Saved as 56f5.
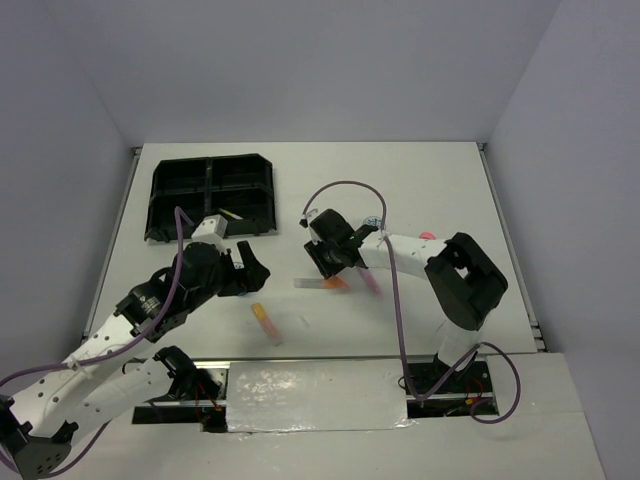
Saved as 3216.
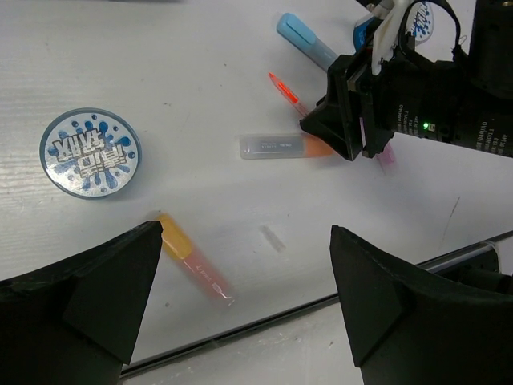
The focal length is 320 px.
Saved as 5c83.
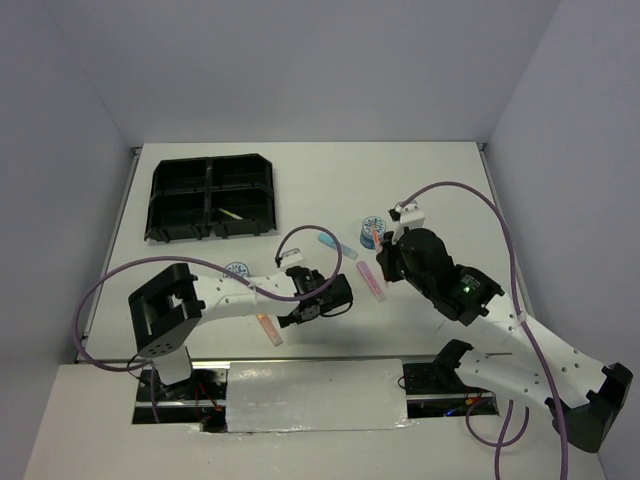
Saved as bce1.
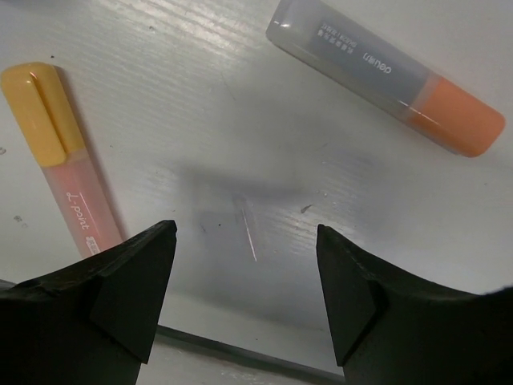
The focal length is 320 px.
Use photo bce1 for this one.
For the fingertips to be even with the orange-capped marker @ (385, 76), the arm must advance five centimetres.
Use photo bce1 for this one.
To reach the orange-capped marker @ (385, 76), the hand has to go right.
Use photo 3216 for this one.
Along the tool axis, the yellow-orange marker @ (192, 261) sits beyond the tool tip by six centimetres.
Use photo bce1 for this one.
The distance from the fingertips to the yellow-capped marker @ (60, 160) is nine centimetres.
